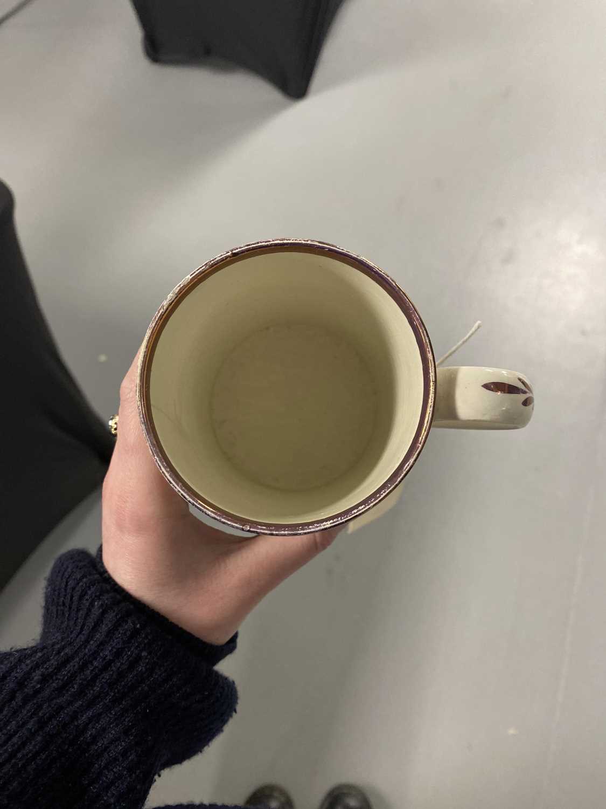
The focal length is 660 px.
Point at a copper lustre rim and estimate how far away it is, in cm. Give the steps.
Pixel: (200, 280)
Edge pixels: (141, 425), (427, 338)
Size in pixels = sqrt((427 - 141)^2 + (425 - 338)^2) = 299 px
Real size: about 7.8 cm
Depth = focal length * real size / size in pixels = 660 * 7.8 / 299 = 17.2 cm
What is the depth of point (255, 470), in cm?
22.8
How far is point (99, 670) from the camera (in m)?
0.209
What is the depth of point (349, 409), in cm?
23.1
